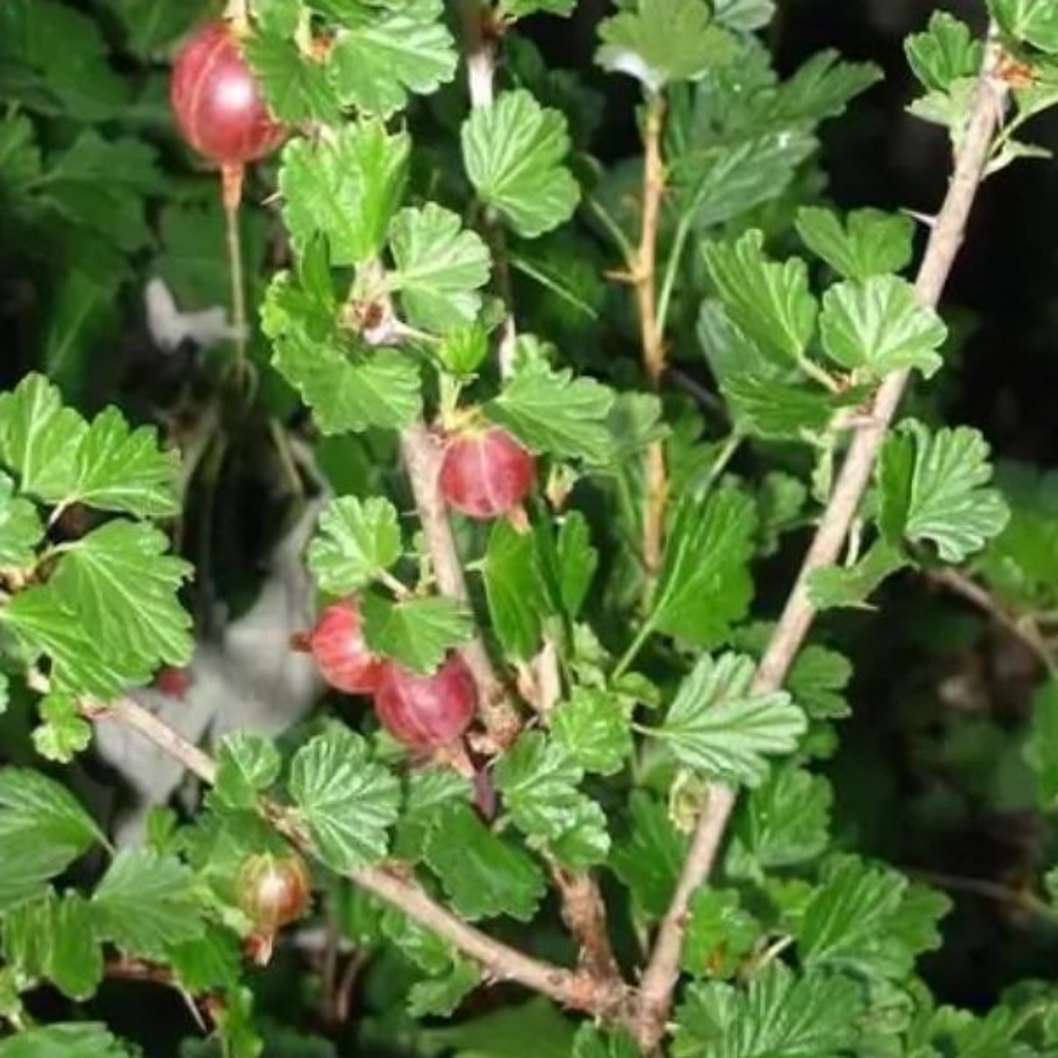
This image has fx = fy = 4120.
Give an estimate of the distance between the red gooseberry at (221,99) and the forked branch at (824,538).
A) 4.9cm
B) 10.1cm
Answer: B
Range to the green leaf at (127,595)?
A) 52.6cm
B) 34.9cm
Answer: A
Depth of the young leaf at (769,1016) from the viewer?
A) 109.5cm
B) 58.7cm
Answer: B
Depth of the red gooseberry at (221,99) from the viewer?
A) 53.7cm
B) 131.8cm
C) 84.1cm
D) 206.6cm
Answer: A
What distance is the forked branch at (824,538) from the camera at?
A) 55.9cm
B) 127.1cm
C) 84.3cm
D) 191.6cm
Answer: A
